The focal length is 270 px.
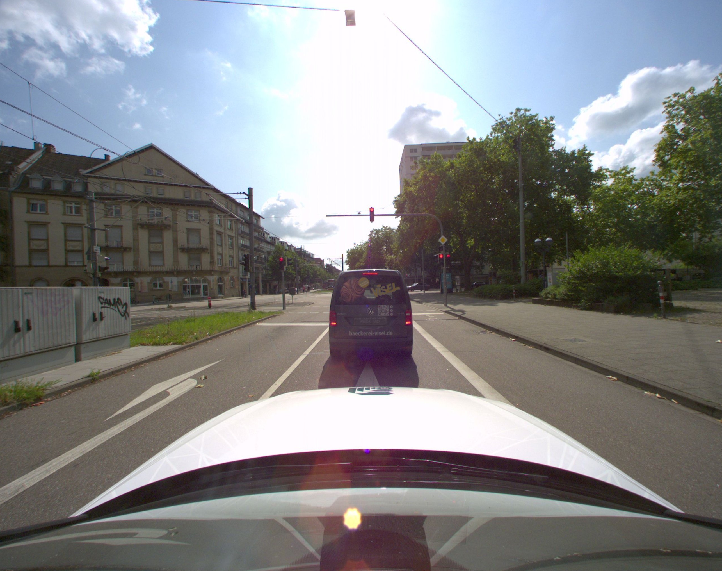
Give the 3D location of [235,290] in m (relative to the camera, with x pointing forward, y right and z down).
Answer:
(53.01, -24.09, 0.99)

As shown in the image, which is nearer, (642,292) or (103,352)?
(103,352)

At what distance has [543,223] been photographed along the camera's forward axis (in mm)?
31287

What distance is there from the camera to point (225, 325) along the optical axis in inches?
365

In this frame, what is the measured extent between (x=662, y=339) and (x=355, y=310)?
6.51 m

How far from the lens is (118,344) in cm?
624

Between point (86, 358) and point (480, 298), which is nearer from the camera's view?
point (86, 358)

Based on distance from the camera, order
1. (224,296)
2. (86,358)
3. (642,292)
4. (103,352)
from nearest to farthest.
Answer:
(86,358)
(103,352)
(642,292)
(224,296)

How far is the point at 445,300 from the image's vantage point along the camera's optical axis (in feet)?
66.5

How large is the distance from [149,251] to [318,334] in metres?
46.8

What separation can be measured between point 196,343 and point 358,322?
455 centimetres

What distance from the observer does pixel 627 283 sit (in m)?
10.4

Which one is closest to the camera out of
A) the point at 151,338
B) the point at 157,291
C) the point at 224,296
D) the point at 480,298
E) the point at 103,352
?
the point at 103,352

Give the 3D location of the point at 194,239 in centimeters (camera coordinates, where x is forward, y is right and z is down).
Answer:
(4512, -2716, -738)

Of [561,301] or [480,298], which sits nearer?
[561,301]

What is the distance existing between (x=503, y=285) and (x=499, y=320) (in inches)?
426

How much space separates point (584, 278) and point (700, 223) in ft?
138

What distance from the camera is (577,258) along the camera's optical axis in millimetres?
11852

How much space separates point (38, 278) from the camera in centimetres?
3791

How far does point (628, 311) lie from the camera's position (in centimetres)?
944

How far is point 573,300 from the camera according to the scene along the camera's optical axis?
11620 millimetres

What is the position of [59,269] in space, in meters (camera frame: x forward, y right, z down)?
(38.64, -41.79, -2.19)

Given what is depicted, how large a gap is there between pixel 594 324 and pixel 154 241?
174 feet
